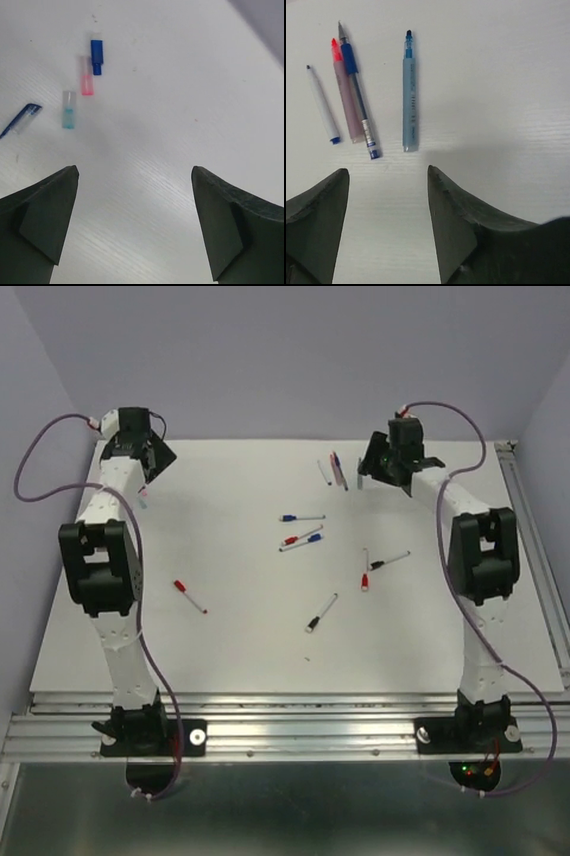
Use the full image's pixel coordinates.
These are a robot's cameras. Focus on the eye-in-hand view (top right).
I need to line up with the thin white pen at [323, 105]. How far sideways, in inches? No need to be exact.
Estimate: 3 in left.
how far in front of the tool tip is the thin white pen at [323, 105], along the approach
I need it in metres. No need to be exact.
0.11 m ahead.
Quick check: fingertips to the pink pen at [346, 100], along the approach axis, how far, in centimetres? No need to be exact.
10 cm.
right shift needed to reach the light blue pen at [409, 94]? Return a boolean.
true
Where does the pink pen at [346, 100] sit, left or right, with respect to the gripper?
The pink pen at [346, 100]? left.
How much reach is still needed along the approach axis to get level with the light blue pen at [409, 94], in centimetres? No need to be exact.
Something like 9 cm.
